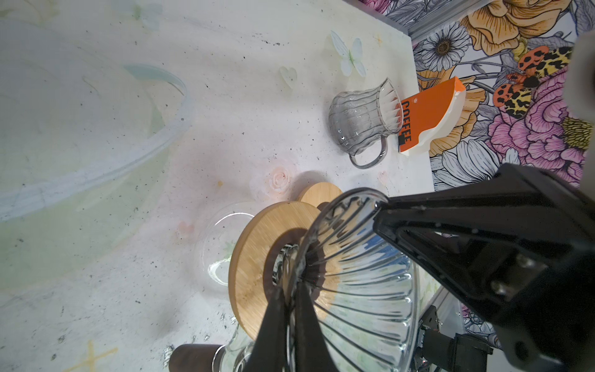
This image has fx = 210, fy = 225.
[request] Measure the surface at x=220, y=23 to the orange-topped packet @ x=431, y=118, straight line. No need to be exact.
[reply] 455 mm
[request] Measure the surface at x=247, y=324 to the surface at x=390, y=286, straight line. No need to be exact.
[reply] 100 mm
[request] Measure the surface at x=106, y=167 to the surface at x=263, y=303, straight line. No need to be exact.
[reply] 182 mm
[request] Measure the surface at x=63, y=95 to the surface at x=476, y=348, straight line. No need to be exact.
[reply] 714 mm
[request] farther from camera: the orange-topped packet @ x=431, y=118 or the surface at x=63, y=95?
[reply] the orange-topped packet @ x=431, y=118
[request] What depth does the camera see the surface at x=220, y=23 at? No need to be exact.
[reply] 272 mm
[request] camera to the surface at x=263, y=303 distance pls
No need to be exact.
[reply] 141 mm
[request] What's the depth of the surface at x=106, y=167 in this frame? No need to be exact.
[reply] 193 mm
